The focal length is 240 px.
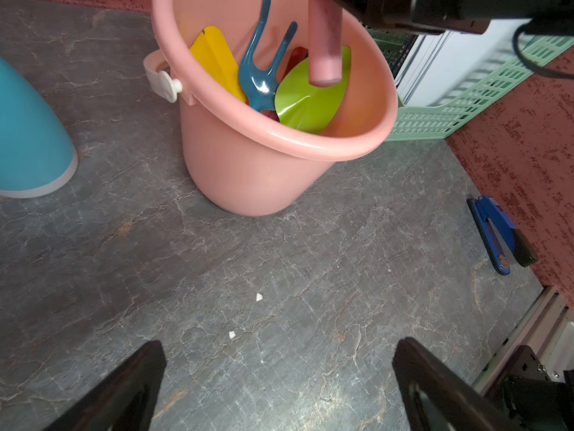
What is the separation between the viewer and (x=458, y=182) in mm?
573

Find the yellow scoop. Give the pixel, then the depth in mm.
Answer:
(215, 56), 254 mm

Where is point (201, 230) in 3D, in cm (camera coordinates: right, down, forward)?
(-10.6, 1.7, 29.5)

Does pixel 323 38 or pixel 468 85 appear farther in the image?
pixel 468 85

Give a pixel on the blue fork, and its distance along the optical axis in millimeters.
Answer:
(258, 80), 287 millimeters

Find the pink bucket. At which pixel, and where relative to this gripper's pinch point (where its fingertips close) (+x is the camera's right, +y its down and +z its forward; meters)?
[310,143], offset (0.018, -0.095, 0.067)

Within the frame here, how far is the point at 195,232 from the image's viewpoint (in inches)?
11.48

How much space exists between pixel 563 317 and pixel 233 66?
0.771 metres

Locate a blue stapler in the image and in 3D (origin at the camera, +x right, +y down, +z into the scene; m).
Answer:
(488,233), at (0.419, 0.034, 0.517)

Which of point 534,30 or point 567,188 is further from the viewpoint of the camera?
point 567,188

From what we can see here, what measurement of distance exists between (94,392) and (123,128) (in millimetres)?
324

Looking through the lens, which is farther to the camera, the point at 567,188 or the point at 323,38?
the point at 567,188

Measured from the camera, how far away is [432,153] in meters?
0.577

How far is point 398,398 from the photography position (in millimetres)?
313

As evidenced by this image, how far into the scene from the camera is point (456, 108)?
0.505m

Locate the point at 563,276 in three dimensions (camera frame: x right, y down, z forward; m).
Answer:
(0.588, 0.121, 0.535)

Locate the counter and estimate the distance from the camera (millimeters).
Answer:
(273,261), 316 millimeters

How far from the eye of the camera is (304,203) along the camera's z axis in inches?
14.68

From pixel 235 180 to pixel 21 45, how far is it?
0.337 m

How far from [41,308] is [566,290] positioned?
88.3cm

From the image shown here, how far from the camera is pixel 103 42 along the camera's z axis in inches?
13.45

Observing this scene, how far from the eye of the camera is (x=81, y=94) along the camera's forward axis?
300 millimetres

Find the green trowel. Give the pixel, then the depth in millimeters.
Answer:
[306, 100], 292 millimeters
